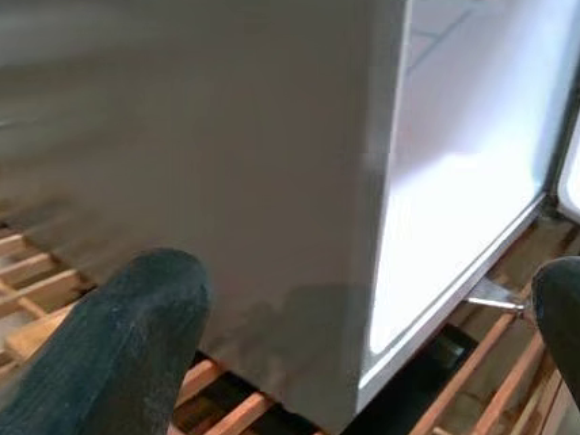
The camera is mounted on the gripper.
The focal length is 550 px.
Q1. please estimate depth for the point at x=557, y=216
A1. 51.3 centimetres

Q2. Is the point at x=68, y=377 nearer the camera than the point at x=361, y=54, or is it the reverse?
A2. The point at x=68, y=377

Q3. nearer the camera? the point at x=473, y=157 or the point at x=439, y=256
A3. The point at x=439, y=256

